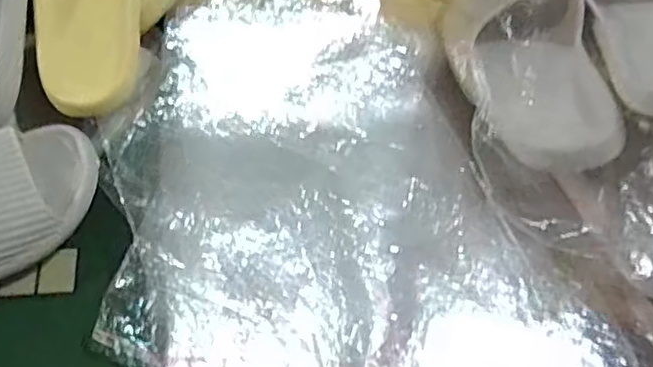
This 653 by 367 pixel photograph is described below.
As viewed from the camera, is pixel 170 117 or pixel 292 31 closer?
pixel 170 117

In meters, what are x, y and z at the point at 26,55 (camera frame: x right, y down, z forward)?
(-0.254, -0.109, 0.502)

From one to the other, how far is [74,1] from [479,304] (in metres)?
0.41

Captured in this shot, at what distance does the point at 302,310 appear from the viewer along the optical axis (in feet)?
1.58

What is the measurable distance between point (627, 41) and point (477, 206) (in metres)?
0.17

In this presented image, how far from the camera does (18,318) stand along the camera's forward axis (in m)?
0.47

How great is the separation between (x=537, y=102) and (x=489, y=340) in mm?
190

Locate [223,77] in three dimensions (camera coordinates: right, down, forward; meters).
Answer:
(-0.092, -0.094, 0.551)

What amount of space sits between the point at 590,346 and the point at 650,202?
4.72 inches

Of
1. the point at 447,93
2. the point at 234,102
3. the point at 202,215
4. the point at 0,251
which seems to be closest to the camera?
the point at 0,251

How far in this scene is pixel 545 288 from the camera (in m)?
0.53

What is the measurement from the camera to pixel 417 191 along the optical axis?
21.90 inches

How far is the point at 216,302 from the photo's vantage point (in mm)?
461

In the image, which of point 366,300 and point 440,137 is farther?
point 440,137

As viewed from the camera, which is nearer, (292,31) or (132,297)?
(132,297)

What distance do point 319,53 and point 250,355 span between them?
28.4cm

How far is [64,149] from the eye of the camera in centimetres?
48.1

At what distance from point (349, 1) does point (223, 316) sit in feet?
1.07

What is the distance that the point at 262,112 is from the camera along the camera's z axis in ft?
1.82

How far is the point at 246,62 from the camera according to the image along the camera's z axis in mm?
566

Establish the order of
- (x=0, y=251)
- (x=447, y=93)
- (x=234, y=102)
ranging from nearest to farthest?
(x=0, y=251), (x=234, y=102), (x=447, y=93)

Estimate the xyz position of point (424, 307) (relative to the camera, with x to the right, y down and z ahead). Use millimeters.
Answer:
(72, 95, 511)

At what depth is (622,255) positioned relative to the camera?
530mm
